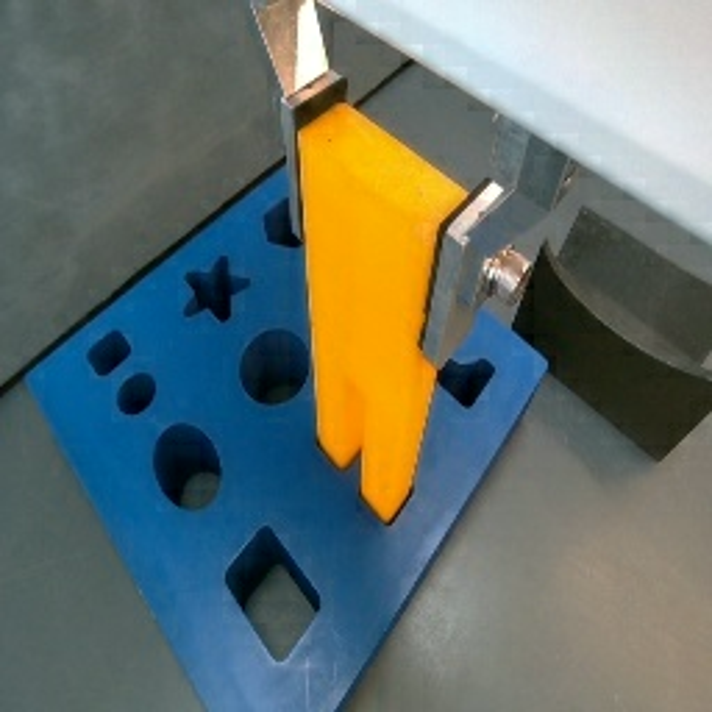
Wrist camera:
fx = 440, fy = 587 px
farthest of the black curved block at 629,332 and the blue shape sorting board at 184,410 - the black curved block
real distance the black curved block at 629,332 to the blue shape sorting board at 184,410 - 0.327 metres
